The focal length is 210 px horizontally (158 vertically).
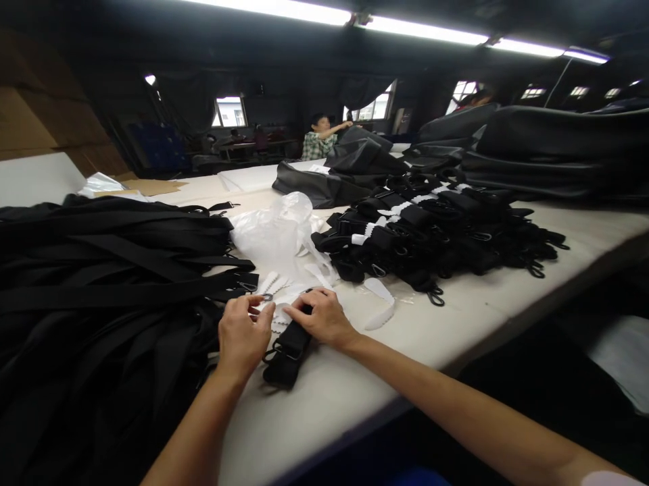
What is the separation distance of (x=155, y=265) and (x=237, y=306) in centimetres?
17.5

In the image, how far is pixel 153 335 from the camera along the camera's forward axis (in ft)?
0.816

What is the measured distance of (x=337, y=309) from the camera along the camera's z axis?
0.333m

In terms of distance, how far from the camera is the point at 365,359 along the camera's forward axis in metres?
0.297

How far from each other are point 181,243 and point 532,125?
4.067 feet

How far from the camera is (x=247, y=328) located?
263 millimetres

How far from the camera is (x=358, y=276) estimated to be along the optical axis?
47.6 centimetres

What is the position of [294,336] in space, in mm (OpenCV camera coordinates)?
(-47, 186, 315)

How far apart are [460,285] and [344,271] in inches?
9.97

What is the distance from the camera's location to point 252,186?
45.60 inches

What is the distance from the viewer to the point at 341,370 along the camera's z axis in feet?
1.040

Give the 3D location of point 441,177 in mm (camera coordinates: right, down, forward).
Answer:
(294, -226, 607)

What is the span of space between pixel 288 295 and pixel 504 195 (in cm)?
56.4

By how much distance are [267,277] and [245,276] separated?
0.057m

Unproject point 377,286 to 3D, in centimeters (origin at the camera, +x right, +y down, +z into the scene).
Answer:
(10.5, 12.1, 46.9)

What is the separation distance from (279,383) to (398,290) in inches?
12.16

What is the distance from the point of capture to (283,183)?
1069 millimetres

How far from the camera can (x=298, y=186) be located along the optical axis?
0.967m
